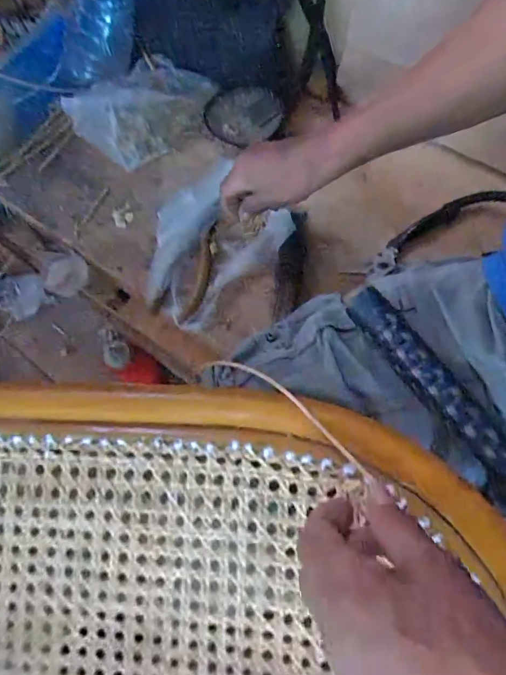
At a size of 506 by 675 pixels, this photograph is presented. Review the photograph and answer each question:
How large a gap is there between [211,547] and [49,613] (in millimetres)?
126

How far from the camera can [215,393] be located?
31.2 cm

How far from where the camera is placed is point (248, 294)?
467 millimetres

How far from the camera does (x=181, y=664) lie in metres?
0.30

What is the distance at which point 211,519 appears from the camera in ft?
0.99

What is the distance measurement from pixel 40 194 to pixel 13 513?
38.0cm

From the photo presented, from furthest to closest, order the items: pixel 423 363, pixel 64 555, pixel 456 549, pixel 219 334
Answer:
pixel 219 334 → pixel 64 555 → pixel 423 363 → pixel 456 549

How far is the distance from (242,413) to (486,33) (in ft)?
1.08

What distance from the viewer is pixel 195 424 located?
1.022 feet

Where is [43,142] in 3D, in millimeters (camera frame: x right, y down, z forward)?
(-264, -248, 539)

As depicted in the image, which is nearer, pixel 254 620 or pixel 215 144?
pixel 254 620

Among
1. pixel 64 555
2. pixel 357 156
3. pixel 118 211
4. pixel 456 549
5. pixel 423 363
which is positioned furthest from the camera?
pixel 118 211

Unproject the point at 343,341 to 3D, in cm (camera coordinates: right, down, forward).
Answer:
(7.1, 0.2, 32.9)

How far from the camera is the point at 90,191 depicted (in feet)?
1.74

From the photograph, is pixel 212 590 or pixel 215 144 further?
pixel 215 144

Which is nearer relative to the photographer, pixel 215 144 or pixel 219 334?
pixel 219 334

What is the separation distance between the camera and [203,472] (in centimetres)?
30.5

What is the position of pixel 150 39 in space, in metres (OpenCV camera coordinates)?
(-0.129, -0.380, 0.525)

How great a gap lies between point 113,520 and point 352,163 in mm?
341

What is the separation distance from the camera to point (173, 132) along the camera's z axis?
536 mm

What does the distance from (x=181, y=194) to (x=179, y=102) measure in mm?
132

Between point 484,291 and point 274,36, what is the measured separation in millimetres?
449

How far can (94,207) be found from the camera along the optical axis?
1.714 ft
